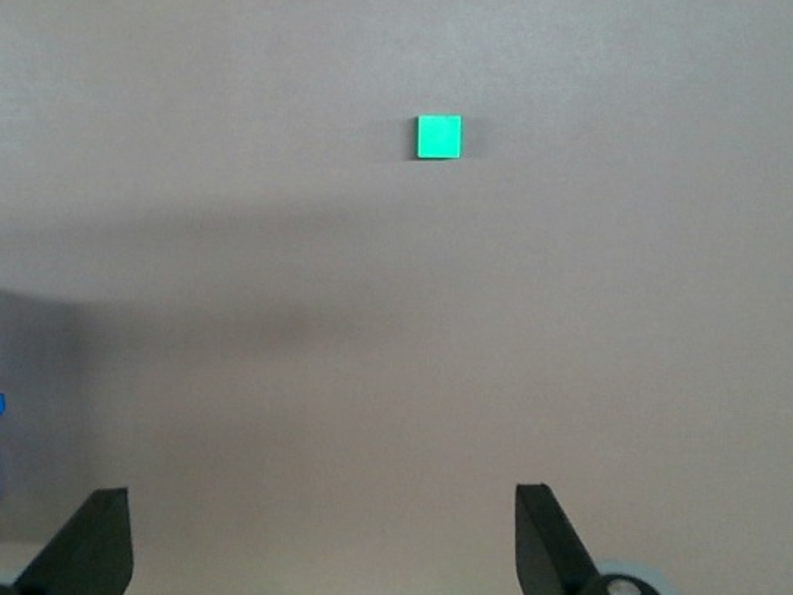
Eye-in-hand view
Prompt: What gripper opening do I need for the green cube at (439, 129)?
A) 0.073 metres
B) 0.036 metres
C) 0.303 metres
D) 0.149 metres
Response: B) 0.036 metres

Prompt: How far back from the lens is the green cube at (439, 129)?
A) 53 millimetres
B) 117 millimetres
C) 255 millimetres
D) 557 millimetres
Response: D) 557 millimetres

